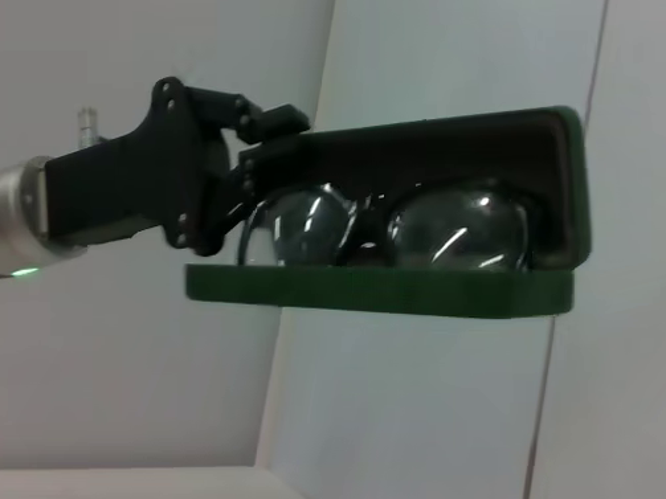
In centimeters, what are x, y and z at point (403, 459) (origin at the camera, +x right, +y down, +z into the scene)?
(6.3, 18.8, 72.1)

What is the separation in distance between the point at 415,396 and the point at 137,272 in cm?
32.2

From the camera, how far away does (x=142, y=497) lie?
782 millimetres

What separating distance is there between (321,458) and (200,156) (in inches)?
20.35

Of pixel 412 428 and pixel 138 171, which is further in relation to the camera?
pixel 412 428

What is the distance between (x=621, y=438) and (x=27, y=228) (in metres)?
0.392

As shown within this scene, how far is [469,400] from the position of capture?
659 millimetres

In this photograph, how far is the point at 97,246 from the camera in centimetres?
81.4

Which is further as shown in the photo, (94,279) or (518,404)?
(94,279)

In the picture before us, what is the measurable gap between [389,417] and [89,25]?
474 millimetres

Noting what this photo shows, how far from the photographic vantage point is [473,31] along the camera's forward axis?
712 millimetres

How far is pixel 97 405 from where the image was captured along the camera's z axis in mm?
837

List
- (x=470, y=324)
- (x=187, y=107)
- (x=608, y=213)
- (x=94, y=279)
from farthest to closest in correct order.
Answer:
(x=94, y=279), (x=470, y=324), (x=608, y=213), (x=187, y=107)

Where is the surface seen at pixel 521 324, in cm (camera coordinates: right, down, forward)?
(14.6, 5.9, 62.1)

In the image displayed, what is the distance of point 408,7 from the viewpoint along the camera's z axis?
802 millimetres

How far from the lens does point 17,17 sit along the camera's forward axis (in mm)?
754

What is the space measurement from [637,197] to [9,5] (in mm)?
577

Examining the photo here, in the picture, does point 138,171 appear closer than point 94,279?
Yes

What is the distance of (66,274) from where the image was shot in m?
0.806

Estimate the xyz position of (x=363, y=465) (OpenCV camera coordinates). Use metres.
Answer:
(0.029, 0.206, 0.769)

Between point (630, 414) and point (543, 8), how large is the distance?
0.324 meters

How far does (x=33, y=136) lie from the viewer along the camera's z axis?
77.4cm

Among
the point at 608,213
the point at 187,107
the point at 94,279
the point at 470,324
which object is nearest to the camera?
the point at 187,107
